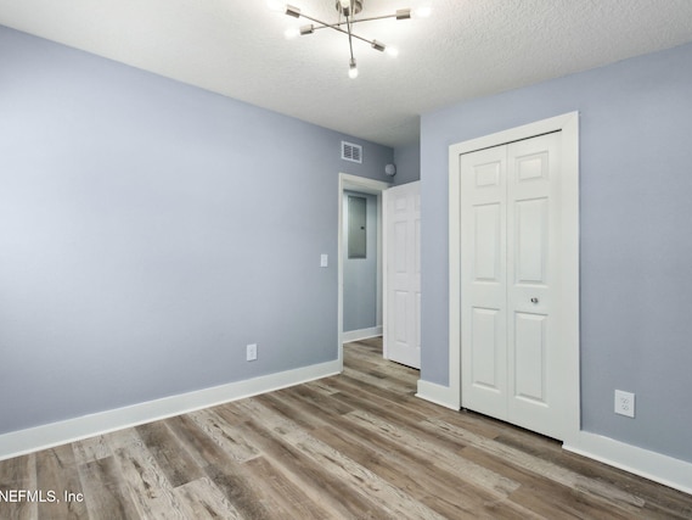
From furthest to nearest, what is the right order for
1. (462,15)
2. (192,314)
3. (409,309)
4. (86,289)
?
(409,309) > (192,314) > (86,289) > (462,15)

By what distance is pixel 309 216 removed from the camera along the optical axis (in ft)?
12.0

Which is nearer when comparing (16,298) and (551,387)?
(16,298)

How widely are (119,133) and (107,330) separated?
139 centimetres

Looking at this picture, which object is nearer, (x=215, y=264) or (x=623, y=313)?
(x=623, y=313)

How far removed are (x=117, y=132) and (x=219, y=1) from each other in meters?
1.26

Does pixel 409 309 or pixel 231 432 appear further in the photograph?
pixel 409 309

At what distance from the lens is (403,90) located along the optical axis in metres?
2.86

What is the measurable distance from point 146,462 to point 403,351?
9.32 ft

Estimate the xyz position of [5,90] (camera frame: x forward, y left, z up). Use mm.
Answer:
(2129, 2054, 1019)

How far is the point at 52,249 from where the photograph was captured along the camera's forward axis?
2270 millimetres

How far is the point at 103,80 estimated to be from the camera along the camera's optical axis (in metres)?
2.45

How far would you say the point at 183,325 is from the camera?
9.24 ft

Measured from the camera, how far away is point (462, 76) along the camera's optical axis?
2.61m

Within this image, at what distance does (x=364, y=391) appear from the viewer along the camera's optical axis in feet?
11.0

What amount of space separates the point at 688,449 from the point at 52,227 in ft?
13.1

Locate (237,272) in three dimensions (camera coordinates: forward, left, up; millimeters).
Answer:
(3131, 948, -106)

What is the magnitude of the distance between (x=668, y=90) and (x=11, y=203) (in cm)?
398

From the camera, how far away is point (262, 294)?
3294 millimetres

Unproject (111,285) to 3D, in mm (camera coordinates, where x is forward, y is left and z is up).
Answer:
(2484, 1642, -178)

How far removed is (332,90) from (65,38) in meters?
1.78

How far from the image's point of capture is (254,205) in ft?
10.6

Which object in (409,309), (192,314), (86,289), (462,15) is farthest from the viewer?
(409,309)
